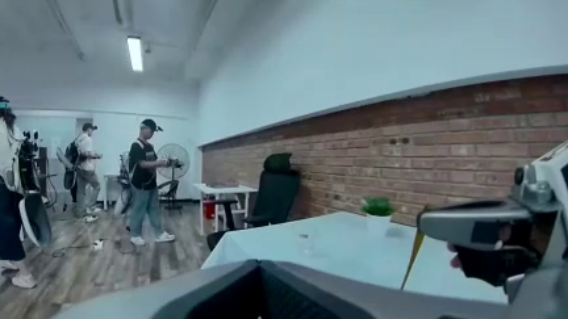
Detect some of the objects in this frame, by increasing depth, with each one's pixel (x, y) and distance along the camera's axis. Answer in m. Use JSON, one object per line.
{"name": "white desk", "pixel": [341, 244], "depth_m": 0.698}
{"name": "green potted plant", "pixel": [379, 212], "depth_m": 0.760}
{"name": "black office chair", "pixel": [279, 185], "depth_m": 1.572}
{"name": "white desk", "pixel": [216, 192], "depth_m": 1.966}
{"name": "fluorescent ceiling light", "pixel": [134, 50], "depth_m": 2.597}
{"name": "black office chair", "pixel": [167, 191], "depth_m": 3.680}

